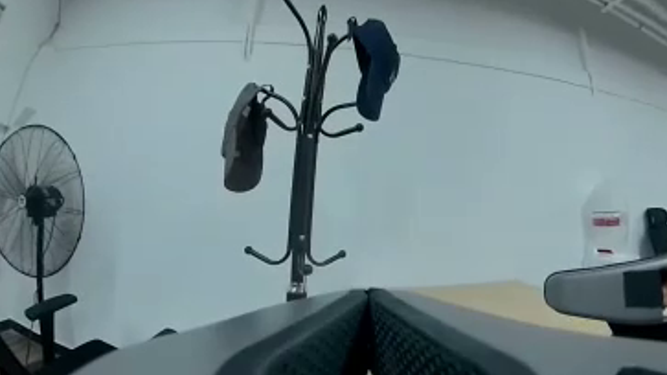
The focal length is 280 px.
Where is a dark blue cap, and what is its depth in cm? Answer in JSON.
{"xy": [372, 65], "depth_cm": 68.5}
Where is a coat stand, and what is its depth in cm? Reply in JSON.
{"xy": [307, 149], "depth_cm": 70.2}
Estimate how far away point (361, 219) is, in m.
1.521
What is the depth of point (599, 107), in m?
2.001
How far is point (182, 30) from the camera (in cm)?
159.9
